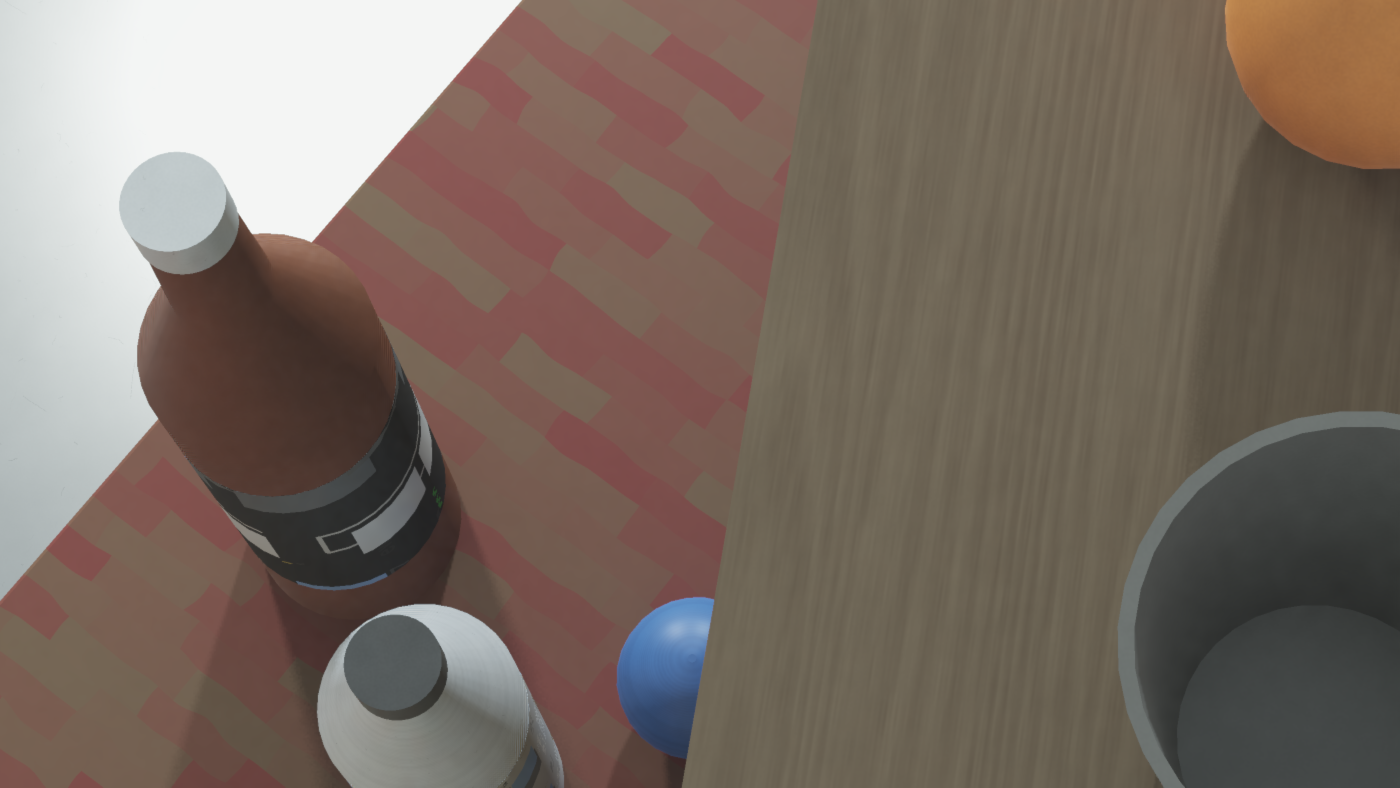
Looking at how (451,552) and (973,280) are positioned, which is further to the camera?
(451,552)

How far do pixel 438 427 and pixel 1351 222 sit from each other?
21.03 inches

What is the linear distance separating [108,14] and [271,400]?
40.78 inches

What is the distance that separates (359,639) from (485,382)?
0.229 m

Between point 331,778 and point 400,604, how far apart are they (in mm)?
67

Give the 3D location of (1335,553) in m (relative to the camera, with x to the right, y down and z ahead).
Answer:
(0.127, 0.032, 0.606)

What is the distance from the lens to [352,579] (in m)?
1.064

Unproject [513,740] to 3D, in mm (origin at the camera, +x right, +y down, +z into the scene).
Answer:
(-59, 110, 966)

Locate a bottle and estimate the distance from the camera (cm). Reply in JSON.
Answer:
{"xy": [432, 707], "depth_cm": 93.6}

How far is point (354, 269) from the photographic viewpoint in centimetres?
115.8

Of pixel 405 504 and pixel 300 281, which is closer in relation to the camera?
pixel 300 281

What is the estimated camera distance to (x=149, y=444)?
1.139 meters

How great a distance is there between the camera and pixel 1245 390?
2.125 ft

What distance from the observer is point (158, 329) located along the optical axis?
0.918m

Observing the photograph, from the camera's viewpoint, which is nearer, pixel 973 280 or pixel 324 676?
pixel 973 280

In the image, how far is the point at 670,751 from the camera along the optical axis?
1.055 meters

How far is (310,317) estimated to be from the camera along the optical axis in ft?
3.002

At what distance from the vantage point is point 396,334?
45.18 inches
